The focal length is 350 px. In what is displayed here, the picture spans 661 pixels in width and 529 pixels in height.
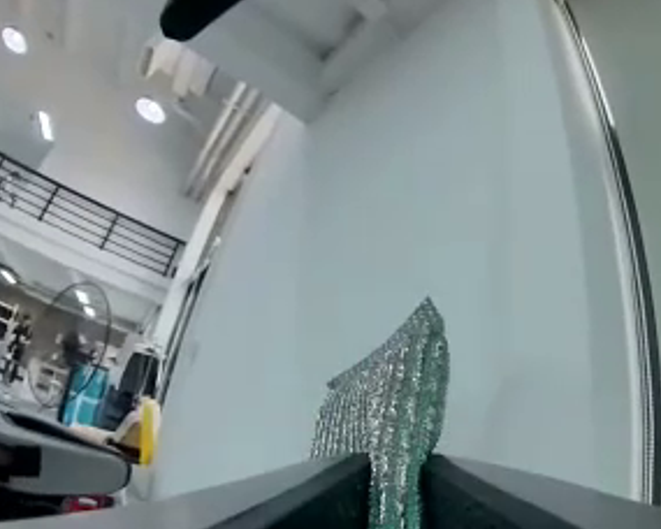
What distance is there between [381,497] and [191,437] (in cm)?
159.2

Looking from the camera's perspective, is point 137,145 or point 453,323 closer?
point 453,323

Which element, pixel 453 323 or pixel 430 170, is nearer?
pixel 453 323

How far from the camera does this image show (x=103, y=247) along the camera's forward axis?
540.0 centimetres

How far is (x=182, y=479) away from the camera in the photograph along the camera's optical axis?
131.5 centimetres

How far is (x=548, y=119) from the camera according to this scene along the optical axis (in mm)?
426

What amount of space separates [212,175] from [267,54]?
471.9 cm

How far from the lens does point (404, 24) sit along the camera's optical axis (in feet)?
4.225

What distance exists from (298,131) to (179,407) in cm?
165.4

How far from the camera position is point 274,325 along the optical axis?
1.077m

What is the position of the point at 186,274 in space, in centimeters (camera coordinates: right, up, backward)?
(-214.3, -14.4, -523.8)

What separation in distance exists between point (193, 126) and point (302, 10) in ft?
15.768

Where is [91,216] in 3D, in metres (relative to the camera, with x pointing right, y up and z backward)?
(-3.854, 0.766, -5.344)

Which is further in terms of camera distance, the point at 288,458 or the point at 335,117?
the point at 335,117

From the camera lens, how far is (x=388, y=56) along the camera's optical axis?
1351mm

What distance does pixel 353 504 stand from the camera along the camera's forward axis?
3.44 inches

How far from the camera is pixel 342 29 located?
1536mm
